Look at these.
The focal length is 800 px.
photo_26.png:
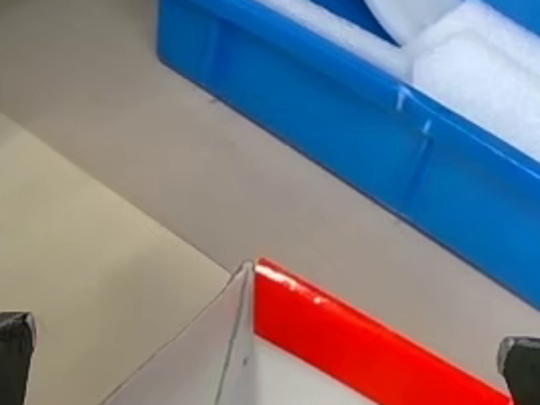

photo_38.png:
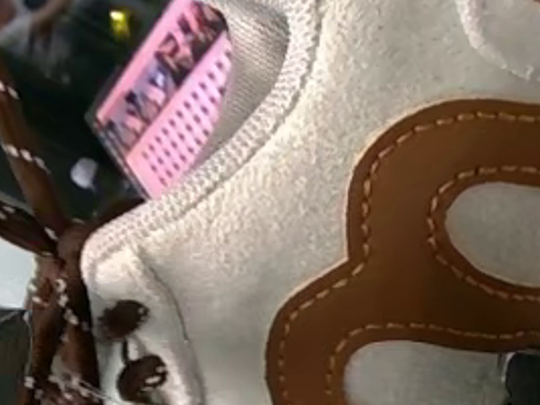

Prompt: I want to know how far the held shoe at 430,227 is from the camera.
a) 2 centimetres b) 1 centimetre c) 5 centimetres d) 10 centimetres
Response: d) 10 centimetres

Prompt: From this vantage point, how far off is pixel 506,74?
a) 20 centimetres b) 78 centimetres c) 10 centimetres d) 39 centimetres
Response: c) 10 centimetres

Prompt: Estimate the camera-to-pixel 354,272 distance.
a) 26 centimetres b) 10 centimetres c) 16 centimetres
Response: b) 10 centimetres

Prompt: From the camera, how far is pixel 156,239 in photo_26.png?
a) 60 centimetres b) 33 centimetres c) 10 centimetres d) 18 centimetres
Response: b) 33 centimetres

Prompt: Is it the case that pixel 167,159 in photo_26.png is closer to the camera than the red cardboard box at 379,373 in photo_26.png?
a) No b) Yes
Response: a) No

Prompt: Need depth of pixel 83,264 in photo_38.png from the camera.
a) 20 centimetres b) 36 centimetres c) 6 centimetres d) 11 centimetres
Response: d) 11 centimetres

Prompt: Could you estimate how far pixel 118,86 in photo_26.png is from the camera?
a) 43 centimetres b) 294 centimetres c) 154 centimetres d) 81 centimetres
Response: a) 43 centimetres

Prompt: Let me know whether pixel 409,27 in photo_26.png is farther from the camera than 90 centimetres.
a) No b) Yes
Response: a) No

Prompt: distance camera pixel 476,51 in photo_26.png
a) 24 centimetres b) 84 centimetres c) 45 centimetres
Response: c) 45 centimetres

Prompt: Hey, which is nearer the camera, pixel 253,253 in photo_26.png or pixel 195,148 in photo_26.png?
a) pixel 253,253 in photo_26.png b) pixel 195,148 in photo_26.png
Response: a) pixel 253,253 in photo_26.png

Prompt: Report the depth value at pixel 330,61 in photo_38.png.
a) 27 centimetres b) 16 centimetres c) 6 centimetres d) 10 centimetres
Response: d) 10 centimetres

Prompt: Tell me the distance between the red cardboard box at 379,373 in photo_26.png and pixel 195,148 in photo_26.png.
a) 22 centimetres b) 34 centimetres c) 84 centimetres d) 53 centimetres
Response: a) 22 centimetres

